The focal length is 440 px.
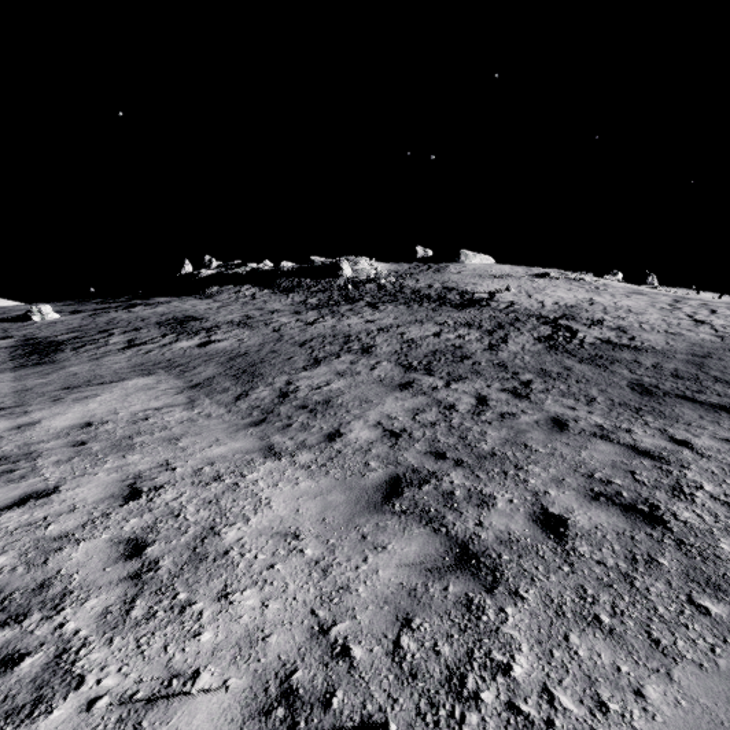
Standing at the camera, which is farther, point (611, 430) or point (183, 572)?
point (611, 430)

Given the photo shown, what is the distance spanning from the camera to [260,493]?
5479mm

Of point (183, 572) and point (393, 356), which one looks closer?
point (183, 572)

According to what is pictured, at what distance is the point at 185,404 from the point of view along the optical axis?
1047 centimetres

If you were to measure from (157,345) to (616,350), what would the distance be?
17.6 metres

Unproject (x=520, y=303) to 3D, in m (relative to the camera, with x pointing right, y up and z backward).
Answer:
(9.78, 3.83, -26.99)

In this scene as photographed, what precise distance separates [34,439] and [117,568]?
5146 millimetres

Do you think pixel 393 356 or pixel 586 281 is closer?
pixel 393 356

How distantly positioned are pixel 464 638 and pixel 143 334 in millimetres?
22000

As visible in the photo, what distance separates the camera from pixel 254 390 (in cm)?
1149

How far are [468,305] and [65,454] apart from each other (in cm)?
2360

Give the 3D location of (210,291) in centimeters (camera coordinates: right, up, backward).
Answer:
(-1573, 754, -4575)

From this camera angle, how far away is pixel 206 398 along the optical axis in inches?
436

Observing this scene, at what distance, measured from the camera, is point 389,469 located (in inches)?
245

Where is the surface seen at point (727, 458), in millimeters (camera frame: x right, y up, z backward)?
(5446, -1408, -6339)

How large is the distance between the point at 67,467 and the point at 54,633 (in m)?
3.75

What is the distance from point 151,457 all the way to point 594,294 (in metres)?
34.5

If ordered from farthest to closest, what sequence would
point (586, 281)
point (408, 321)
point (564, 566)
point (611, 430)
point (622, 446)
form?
1. point (586, 281)
2. point (408, 321)
3. point (611, 430)
4. point (622, 446)
5. point (564, 566)

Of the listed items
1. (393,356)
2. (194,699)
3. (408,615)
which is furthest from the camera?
(393,356)

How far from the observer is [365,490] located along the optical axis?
5.57m

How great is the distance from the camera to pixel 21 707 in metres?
2.58

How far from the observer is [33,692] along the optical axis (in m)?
2.67

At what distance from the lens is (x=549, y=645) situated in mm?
2953
